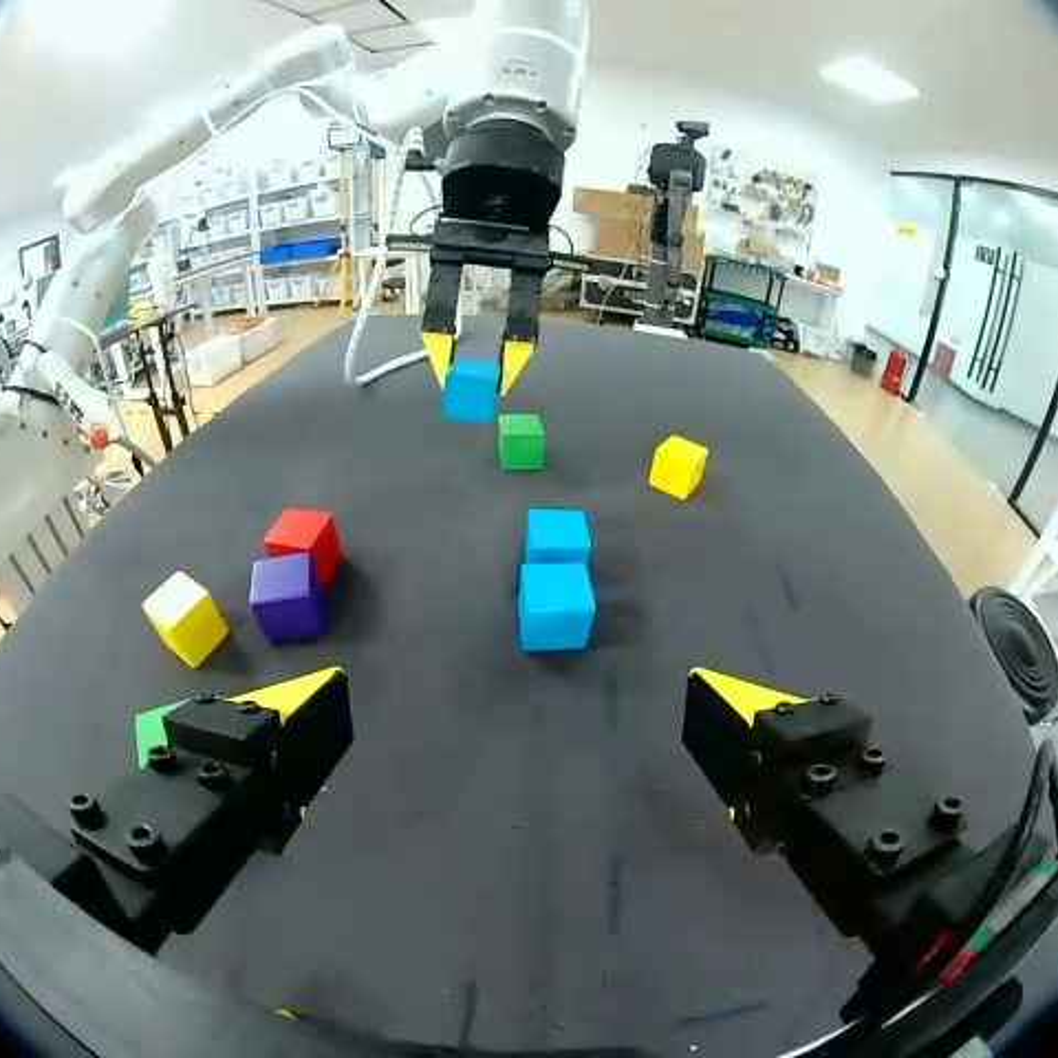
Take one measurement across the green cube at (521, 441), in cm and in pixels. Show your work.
True size ≈ 4.2 cm
Opposite edges: (521, 413), (521, 470)
Size in the image = 470 - 413 = 57 px
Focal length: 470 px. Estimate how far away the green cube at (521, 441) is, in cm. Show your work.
Depth = focal length * true size / size in the image = 470 * 4.2 / 57 = 34.6 cm
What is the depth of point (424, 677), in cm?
19.4
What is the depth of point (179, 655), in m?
0.172
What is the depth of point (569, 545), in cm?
22.8
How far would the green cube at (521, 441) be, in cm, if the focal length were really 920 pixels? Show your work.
Depth = focal length * true size / size in the image = 920 * 4.2 / 57 = 67.8 cm
